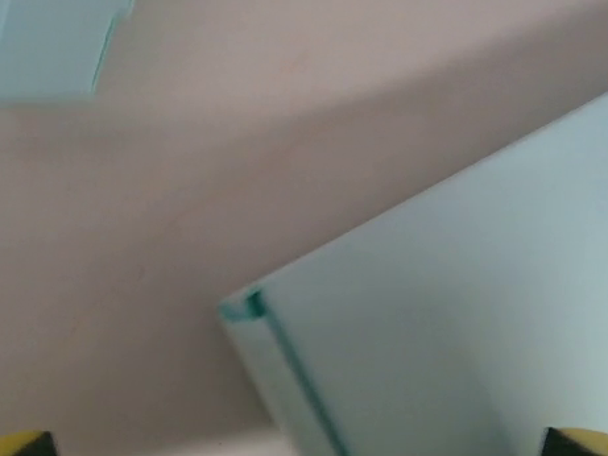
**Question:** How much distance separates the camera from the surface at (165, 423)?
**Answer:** Around 124 millimeters

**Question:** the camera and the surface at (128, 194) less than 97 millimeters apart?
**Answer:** Nope

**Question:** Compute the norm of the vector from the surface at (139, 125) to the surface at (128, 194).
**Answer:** Around 17 millimeters

